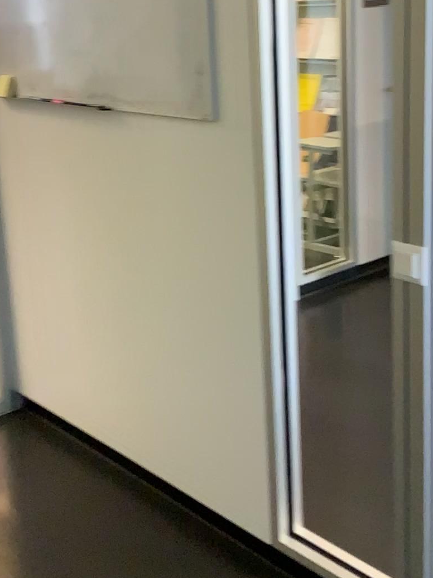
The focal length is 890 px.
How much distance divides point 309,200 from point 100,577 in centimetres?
265

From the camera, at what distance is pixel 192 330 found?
263cm

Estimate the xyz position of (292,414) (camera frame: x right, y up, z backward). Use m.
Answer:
(0.21, -0.35, -2.54)

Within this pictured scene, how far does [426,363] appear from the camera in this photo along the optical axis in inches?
79.8

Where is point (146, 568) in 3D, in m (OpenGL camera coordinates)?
(-0.20, -0.80, -2.68)

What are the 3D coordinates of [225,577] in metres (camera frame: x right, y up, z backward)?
(0.03, -0.81, -2.63)

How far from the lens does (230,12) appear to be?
2.17 metres

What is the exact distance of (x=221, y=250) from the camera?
2445 mm

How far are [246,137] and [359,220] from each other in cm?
280

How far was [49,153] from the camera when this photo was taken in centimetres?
302

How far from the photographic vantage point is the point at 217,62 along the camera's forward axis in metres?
2.25

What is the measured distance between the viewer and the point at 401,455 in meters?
2.13

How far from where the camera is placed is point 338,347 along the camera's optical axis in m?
4.01

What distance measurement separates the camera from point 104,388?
3138 millimetres
